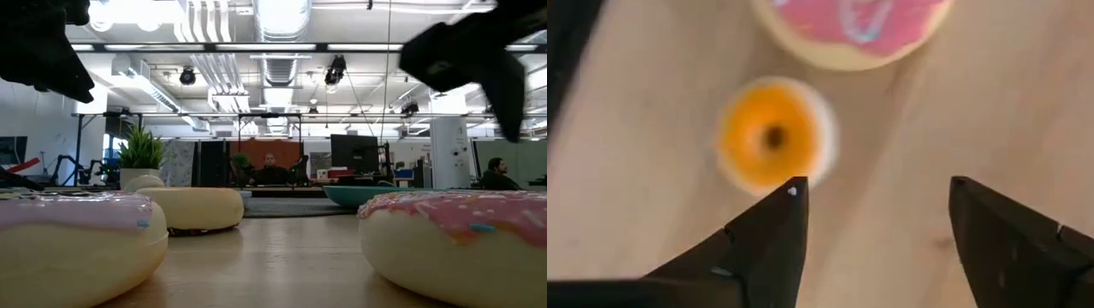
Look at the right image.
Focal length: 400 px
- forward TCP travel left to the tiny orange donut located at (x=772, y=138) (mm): 50
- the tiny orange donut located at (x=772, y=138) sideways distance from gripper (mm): left: 41
